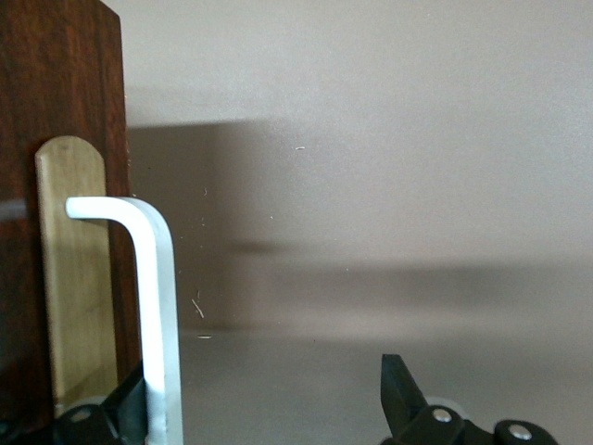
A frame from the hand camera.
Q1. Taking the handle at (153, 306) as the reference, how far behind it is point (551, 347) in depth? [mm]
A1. 135 mm

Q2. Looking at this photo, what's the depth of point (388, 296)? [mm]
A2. 266 mm

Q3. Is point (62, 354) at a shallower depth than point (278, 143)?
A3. Yes

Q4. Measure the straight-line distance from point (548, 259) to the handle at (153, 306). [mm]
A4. 256 mm

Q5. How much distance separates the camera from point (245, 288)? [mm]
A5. 282 mm

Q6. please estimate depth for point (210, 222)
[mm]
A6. 280 mm

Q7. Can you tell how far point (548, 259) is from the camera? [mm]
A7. 247 mm

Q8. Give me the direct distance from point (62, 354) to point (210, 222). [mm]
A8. 166 mm

